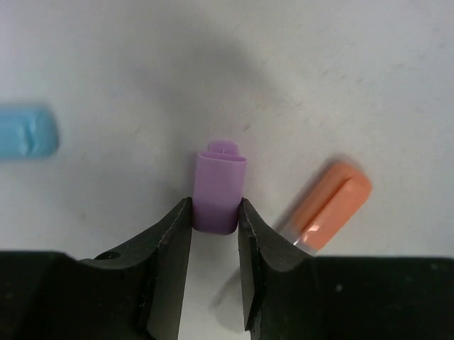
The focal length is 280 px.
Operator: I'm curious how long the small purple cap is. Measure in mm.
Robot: 46 mm
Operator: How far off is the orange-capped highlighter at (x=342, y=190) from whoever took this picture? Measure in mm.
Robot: 134 mm
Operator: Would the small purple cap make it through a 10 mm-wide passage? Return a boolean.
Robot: False
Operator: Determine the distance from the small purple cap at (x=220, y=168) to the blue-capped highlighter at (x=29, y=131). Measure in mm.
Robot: 85 mm
